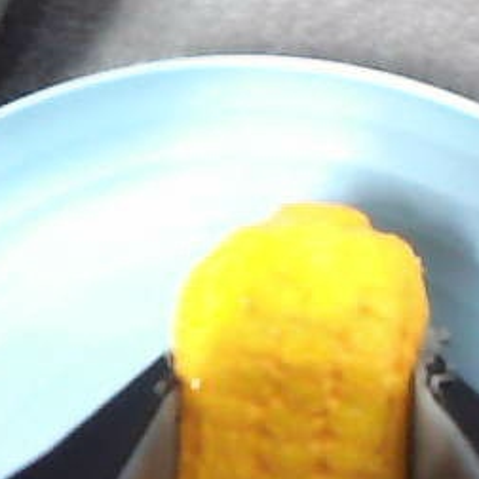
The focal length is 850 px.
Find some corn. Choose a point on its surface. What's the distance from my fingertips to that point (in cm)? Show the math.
Where the fingertips would meet: at (295, 373), depth ~ 13.4 cm
Corn: at (305, 314), depth ~ 11.6 cm
Forward = object depth - fingertip depth = 11.6 - 13.4 = -1.8 cm
Right of the fingertips ~ 0.1 cm
Down from the fingertips ~ -1.1 cm
Total distance = sqrt(forward**2 + right**2 + down**2) = sqrt((-1.8)**2 + 0.1**2 + (-1.1)**2) = 2.1 cm
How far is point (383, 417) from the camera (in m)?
0.114
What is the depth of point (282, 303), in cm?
11.6
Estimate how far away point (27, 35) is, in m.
0.191
